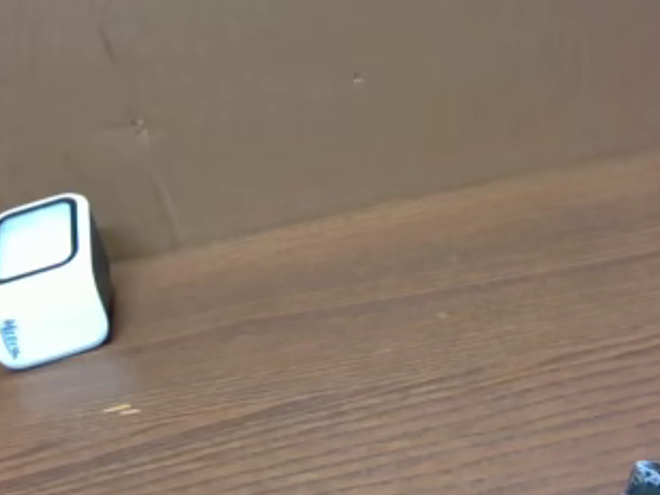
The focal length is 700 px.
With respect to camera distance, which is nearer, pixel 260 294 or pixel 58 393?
pixel 58 393

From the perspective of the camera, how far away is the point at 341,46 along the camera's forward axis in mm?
580

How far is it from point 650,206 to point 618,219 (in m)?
0.028

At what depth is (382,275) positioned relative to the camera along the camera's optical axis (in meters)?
0.527

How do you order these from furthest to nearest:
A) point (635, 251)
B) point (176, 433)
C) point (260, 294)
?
point (260, 294) → point (635, 251) → point (176, 433)

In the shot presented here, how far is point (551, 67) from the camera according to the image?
0.592 m

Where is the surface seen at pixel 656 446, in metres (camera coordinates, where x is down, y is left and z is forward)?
(0.091, -0.149, 0.329)

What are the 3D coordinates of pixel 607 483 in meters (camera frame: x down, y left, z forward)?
(0.104, -0.122, 0.316)

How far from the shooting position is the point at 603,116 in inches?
24.05

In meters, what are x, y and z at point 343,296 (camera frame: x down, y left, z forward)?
(0.036, -0.009, 0.510)

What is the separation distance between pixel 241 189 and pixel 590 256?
0.996 feet

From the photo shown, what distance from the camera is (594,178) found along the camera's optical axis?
1.950ft

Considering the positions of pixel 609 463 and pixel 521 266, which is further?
pixel 521 266

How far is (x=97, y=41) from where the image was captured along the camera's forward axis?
574 mm

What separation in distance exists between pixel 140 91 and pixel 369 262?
24.9cm

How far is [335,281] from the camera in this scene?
0.533 metres

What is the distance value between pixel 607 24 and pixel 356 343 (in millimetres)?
343

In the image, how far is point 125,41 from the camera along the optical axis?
574 millimetres

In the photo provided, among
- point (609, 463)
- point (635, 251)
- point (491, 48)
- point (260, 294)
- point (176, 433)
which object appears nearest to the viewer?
point (609, 463)

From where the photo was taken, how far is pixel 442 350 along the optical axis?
430 millimetres

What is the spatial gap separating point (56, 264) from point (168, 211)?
5.83 inches

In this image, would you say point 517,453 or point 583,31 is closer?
point 517,453

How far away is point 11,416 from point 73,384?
0.046m
